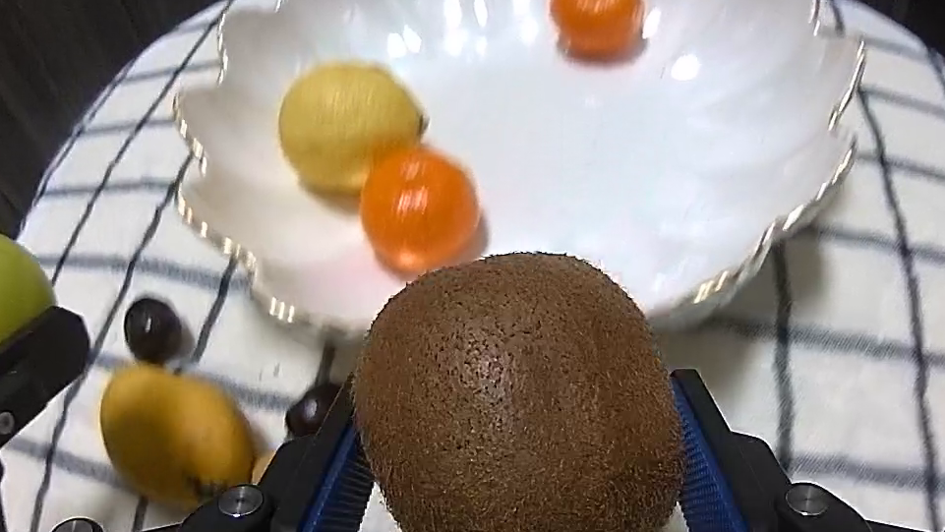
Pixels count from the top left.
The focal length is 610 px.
please estimate depth for the brown kiwi near [514, 413] Answer: around 0.083 m
What is the distance between the camera and the white scalloped bowl near [668, 164]? Answer: around 0.264 m
Is the lemon near [345, 116] more than 0.1 m in width? Answer: no
